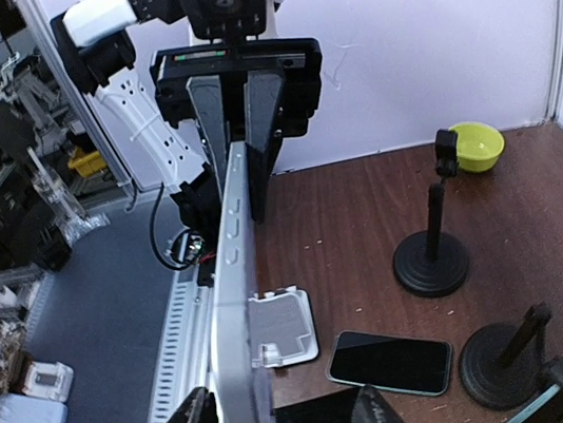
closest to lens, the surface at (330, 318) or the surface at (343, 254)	The surface at (330, 318)
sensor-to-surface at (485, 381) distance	33.4 centimetres
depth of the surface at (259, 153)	17.9 centimetres
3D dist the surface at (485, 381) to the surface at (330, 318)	22.3 centimetres
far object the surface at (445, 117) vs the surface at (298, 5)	The surface at (445, 117)
